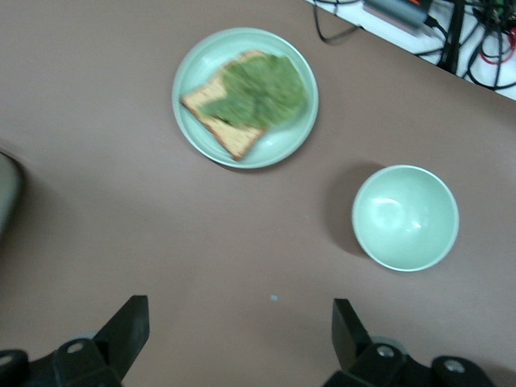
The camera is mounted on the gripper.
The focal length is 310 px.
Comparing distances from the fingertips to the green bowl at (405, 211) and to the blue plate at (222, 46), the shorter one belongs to the green bowl.
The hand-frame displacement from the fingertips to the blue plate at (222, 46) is 4.5 cm left, 25.4 cm up and 30.9 cm forward.
